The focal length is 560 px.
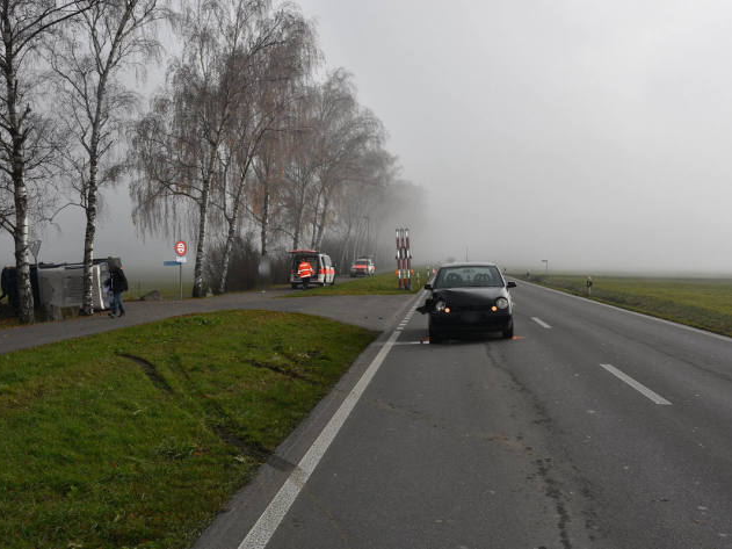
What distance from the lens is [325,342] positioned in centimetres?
1139

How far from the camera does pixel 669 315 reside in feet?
55.3

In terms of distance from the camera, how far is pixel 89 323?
1536 cm

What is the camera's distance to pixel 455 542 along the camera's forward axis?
9.98 ft

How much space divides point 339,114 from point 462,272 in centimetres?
3315

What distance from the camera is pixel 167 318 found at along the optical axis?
14.9 metres

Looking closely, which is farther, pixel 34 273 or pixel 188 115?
pixel 188 115

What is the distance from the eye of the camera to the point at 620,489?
3709 millimetres

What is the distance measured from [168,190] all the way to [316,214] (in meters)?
17.3

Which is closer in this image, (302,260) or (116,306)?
(116,306)

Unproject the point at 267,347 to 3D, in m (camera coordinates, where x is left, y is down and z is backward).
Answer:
(1.83, 1.36, -10.50)

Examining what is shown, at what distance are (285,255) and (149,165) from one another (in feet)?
54.6

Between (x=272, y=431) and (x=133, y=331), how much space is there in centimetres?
811

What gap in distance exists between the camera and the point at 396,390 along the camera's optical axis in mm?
6950

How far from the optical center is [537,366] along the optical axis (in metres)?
8.40

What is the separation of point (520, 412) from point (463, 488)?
2199 millimetres

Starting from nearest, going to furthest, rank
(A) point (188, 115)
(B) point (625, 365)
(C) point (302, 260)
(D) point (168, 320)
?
(B) point (625, 365) → (D) point (168, 320) → (A) point (188, 115) → (C) point (302, 260)

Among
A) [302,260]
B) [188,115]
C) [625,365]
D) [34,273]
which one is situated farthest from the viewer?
[302,260]

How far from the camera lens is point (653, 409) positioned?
5.79m

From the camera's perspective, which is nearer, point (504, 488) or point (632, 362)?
point (504, 488)

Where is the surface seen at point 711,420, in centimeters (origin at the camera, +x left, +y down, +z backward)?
(-332, 140, -532)

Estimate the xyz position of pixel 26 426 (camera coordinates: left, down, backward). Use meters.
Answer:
(3.19, 1.43, -5.37)

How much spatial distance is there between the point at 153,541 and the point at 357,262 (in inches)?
2129
